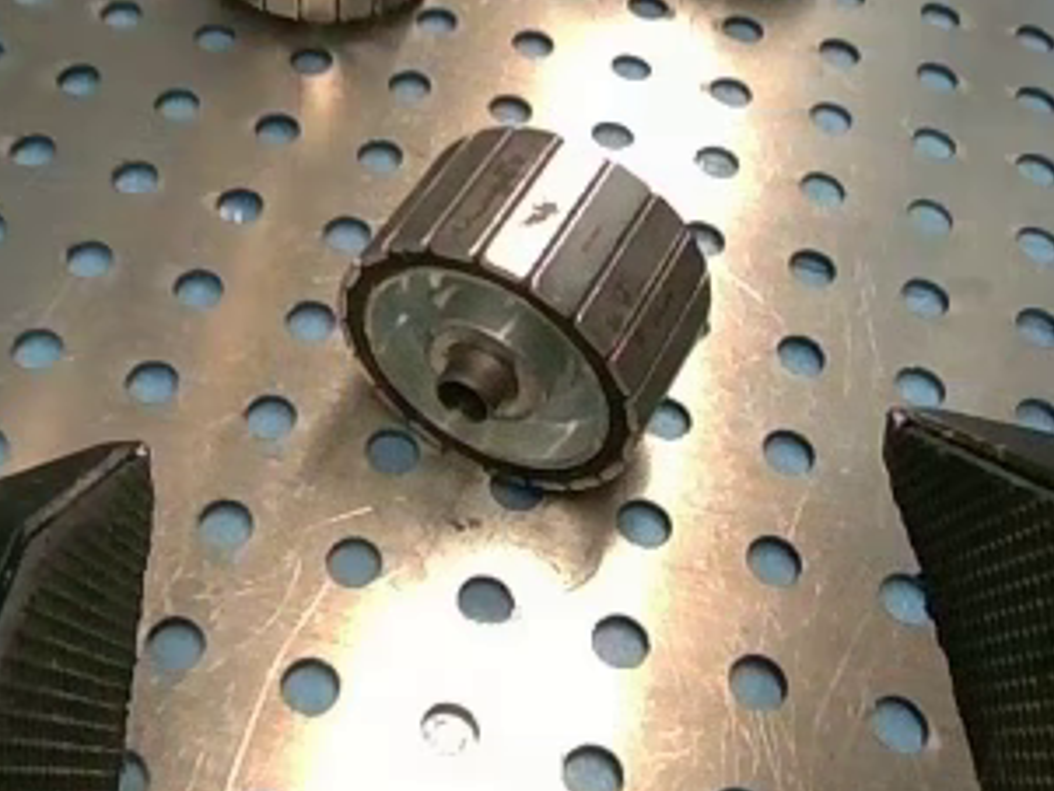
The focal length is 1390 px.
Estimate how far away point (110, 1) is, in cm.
22.7
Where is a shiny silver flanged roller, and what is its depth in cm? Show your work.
Position in the image: (523, 309)
Opposite edges: (389, 219), (668, 387)
Size in pixels = sqrt((668 - 389)^2 + (387 - 219)^2) = 326 px
Real size: about 3.6 cm
Depth = focal length * real size / size in pixels = 1390 * 3.6 / 326 = 15.3 cm
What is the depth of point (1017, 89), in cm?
22.2
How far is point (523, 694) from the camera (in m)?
0.154
